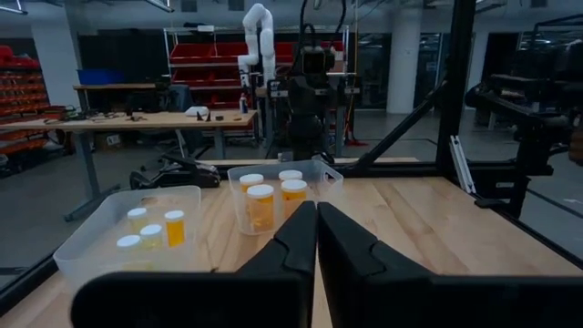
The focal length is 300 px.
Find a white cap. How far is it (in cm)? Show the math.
Pixel: (260, 191)
Edges: (247, 191), (273, 191)
Span in pixels = 273 - 247 = 26 px
Physical span ≈ 4.5 cm
Depth = focal length * physical span / span in pixels = 300 * 4.5 / 26 = 51.9 cm
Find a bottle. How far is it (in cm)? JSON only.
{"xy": [175, 215], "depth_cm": 43.3}
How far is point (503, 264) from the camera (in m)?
0.427
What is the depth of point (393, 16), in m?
5.071
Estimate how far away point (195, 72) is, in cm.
370.4
